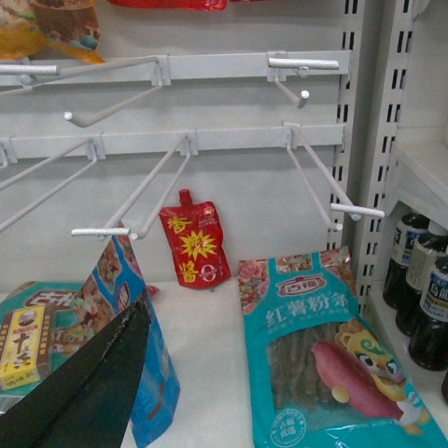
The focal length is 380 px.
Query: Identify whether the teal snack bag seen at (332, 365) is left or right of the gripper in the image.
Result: right
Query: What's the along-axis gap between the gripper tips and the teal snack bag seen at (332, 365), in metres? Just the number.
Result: 0.232
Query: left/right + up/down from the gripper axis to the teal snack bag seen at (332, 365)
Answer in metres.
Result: 0.072 right, then 0.295 down
